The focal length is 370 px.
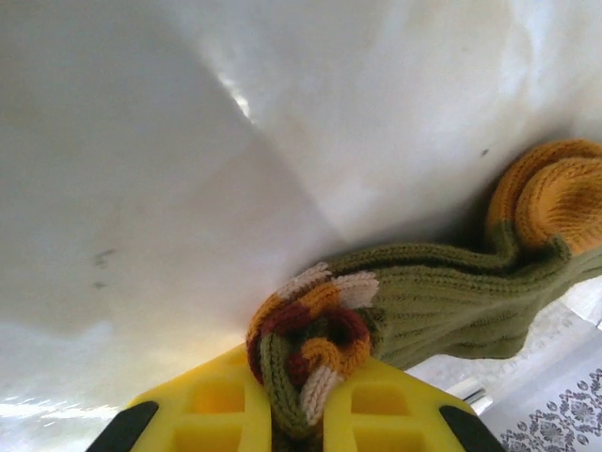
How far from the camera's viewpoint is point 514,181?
88 mm

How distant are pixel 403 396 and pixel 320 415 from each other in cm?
1.6

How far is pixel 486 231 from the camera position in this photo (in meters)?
0.094

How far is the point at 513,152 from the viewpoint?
88mm

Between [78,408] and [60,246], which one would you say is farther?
[78,408]

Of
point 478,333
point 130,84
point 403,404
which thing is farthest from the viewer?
point 478,333

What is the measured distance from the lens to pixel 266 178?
59mm

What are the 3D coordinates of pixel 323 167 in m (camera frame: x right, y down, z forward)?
(0.005, -0.011, 0.063)

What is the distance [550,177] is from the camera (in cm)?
8.3

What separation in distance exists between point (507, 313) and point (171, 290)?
9.4 centimetres

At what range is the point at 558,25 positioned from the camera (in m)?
0.066

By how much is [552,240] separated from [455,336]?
44 millimetres

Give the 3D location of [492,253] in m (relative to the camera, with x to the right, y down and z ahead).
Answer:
(0.050, 0.006, 0.093)

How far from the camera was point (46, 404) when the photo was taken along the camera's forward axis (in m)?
0.073

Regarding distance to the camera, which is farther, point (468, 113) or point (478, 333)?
point (478, 333)

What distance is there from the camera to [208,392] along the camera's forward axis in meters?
0.071

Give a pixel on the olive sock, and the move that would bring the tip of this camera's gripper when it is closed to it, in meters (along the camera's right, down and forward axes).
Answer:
[451, 302], offset (0.037, -0.017, -0.006)

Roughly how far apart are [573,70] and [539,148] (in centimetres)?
1.8
